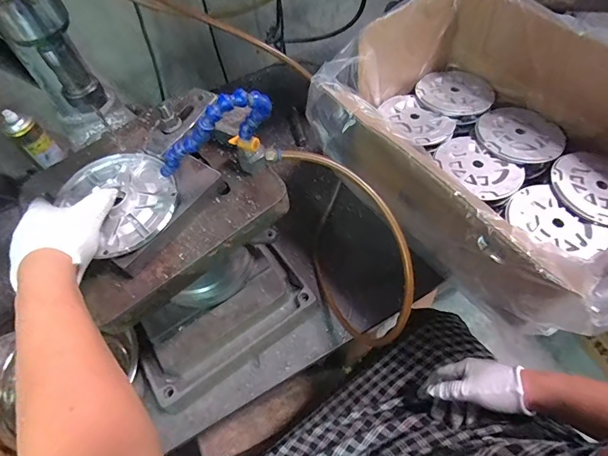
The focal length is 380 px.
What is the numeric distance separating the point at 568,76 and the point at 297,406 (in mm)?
897

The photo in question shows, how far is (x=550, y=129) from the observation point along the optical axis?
2.140 feet

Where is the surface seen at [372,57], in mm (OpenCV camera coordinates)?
(112, -278, 623)

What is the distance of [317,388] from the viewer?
3.359 ft

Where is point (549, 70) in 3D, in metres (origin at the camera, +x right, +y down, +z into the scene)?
(0.391, -0.252, 0.612)

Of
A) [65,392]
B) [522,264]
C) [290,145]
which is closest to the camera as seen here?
[65,392]

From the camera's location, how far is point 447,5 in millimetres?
650

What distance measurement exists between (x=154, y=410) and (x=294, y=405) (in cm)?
43.4

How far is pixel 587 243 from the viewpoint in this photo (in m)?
0.53

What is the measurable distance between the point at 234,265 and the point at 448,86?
0.51 metres

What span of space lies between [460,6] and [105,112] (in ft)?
2.03

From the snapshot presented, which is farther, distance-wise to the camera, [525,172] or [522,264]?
[525,172]

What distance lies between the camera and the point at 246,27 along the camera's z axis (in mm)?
1200

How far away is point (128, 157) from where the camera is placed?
467mm

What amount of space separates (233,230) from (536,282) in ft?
1.09

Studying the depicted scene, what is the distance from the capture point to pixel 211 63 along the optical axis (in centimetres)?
116.8

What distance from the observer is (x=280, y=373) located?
65.6 cm

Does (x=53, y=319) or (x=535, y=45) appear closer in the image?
(x=53, y=319)

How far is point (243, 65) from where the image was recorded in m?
1.20

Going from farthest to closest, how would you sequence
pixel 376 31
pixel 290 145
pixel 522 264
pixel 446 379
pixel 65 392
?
pixel 290 145 > pixel 376 31 > pixel 446 379 > pixel 522 264 > pixel 65 392

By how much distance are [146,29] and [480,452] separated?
45.17 inches

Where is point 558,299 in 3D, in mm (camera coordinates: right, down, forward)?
(266, 75, 402)

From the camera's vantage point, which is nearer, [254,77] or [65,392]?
[65,392]
